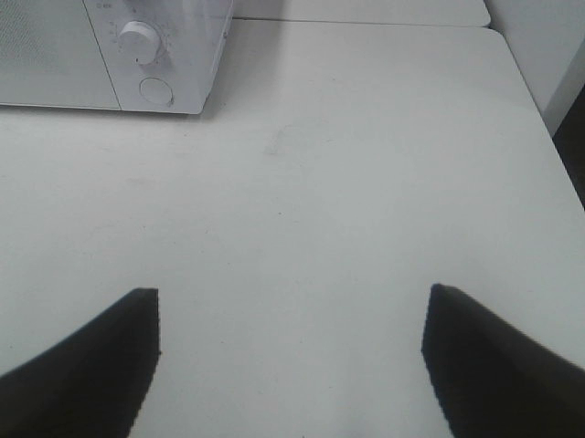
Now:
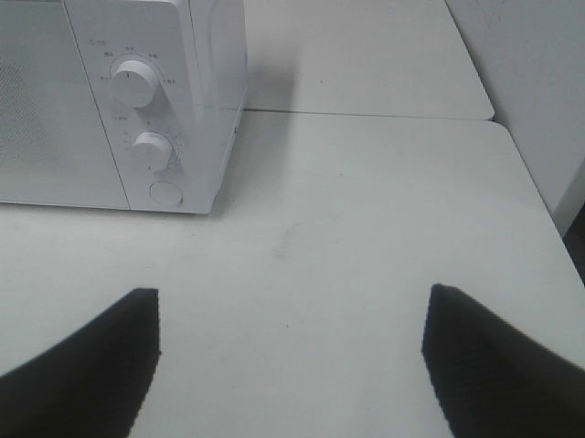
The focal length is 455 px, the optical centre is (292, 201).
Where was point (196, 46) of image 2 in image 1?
out of view
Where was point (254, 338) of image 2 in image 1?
[248, 225]
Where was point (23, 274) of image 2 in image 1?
[18, 171]
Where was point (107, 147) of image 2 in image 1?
[93, 39]
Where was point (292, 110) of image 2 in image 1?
[283, 19]
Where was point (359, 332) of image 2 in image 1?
[349, 219]
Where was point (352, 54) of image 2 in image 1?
out of view
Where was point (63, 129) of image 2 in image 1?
[48, 19]
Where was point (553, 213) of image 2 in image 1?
[544, 112]
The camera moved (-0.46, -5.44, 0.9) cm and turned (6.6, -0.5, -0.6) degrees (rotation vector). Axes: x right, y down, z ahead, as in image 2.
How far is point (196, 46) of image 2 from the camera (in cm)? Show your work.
In image 1: out of view, so can't triangulate
Estimated depth ≈ 41.7 cm
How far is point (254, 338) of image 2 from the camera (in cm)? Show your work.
In image 1: (248, 225)
Lens distortion: small
With the camera's turn undone = (248, 225) rotated by (-6.6, 0.5, 0.6) degrees = (251, 278)
Shift in y = 278 − 338 = -60 px
Pixels from centre = 278 − 201 = 77 px
Depth = (focal length × move down − pixels from centre × move ahead) / shift = (455 × (-5.44) − 77 × 0.9) / (-60) = (-2475.2 − 69.3) / (-60) = -2544.5 / (-60) = 42.4 cm
